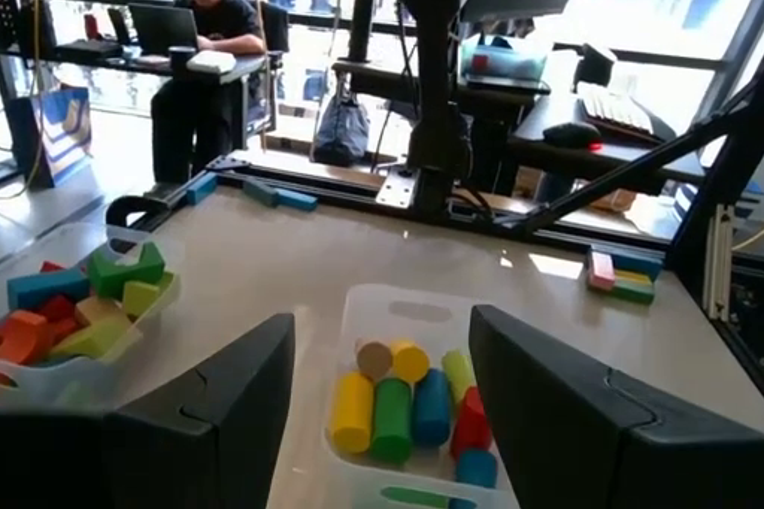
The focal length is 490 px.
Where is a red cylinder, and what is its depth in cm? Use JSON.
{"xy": [470, 435], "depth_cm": 35.6}
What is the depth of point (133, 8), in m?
2.206
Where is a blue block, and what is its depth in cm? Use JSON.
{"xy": [33, 288], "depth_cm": 41.1}
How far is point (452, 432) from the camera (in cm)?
39.3
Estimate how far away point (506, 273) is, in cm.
64.1
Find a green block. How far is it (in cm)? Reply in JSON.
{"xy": [109, 273], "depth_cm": 42.5}
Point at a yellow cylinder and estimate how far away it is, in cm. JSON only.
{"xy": [351, 420], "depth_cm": 36.8}
